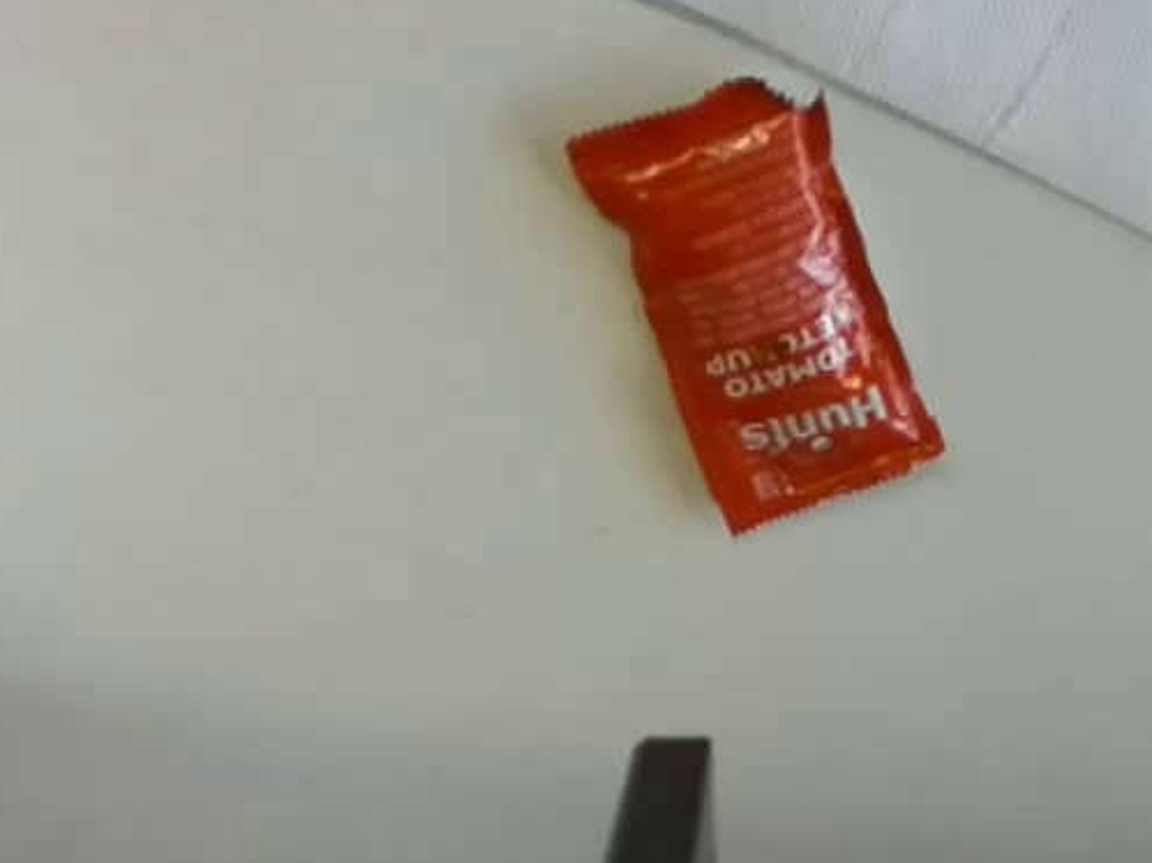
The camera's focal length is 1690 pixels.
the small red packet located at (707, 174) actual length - 0.064 metres.
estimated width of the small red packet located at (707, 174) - 0.033 metres.
